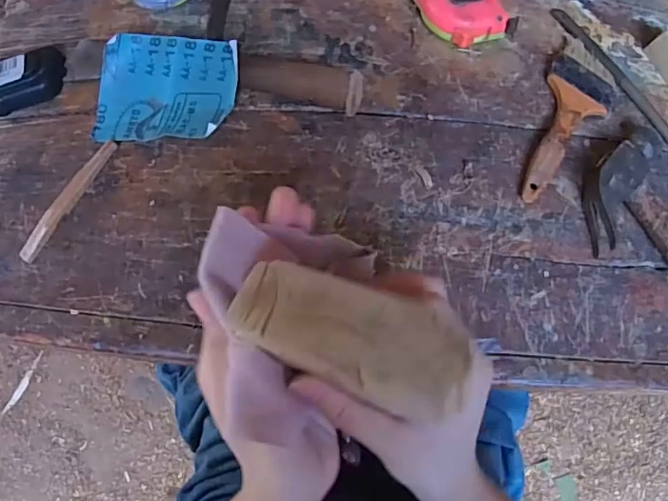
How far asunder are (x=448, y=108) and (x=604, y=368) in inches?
9.02

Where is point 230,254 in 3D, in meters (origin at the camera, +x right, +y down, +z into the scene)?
(-0.050, 0.002, 0.281)

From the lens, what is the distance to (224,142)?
0.424 meters

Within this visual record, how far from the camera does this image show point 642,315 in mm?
399

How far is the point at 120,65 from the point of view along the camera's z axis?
0.411 metres

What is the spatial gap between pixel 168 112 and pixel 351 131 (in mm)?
137

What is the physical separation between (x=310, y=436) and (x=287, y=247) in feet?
0.311

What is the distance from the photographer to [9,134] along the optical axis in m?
0.414

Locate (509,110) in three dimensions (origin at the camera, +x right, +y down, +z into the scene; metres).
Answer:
(0.144, -0.115, 0.452)

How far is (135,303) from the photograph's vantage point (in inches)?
14.87

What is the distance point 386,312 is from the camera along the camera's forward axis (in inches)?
9.28

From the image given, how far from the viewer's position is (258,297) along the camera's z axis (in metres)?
0.250

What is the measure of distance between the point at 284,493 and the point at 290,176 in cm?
22.3

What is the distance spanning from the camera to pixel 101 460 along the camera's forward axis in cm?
113.9

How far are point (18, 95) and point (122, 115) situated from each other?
96mm

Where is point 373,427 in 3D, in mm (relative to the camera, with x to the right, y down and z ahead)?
(20, 85, 272)

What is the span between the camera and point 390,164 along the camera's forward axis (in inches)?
16.67

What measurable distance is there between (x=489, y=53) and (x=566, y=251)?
182 millimetres
